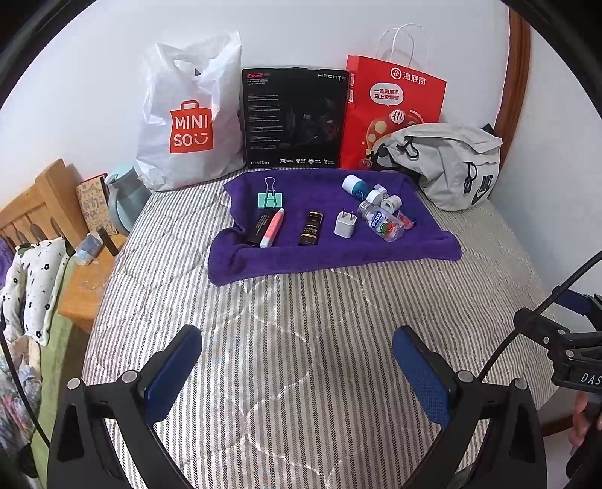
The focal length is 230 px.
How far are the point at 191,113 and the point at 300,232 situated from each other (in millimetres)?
294

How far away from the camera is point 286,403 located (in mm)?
203

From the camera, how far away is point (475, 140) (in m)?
0.379

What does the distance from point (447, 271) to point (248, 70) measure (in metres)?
0.506

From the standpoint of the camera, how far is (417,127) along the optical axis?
1.159ft

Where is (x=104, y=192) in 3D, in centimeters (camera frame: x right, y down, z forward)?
(-57.9, -20.5, 49.0)

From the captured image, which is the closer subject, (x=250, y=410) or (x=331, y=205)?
(x=250, y=410)

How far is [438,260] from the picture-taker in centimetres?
33.1

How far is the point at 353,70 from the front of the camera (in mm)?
324

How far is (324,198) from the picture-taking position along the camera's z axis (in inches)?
16.41

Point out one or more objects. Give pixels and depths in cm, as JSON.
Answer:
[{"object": "green binder clip", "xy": [271, 198], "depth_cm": 38.7}, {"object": "pink pen", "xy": [272, 227], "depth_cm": 34.0}, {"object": "black-and-gold tube", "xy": [311, 227], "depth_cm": 34.9}, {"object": "white charger plug", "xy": [345, 223], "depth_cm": 33.3}, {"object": "purple towel", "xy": [339, 259], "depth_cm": 30.5}]

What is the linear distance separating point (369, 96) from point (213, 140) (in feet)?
1.043

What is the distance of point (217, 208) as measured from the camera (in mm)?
402

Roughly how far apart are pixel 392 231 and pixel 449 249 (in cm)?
10.8

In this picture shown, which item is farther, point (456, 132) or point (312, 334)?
point (456, 132)

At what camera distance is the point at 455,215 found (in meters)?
0.423

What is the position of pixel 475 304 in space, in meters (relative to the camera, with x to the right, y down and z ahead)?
(0.278, 0.068, 0.278)

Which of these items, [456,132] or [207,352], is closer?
[207,352]
